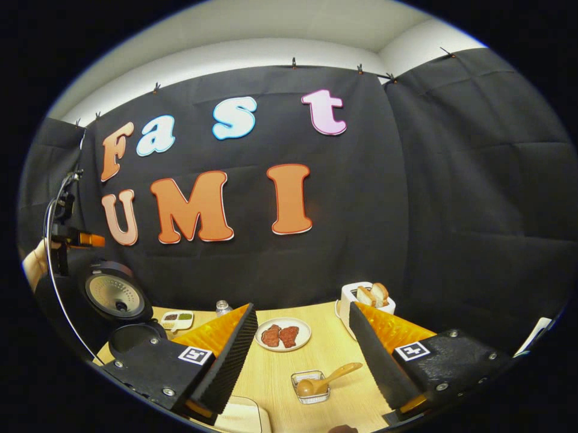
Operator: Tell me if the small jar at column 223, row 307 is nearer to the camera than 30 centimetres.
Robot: no
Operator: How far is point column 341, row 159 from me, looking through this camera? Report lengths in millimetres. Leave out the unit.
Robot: 744
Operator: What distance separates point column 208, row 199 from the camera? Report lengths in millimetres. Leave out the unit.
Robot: 710
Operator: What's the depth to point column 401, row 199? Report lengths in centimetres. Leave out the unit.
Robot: 79.0
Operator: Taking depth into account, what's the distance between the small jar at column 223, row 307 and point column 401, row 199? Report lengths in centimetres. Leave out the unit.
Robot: 88.2
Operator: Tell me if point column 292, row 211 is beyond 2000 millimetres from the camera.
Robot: no
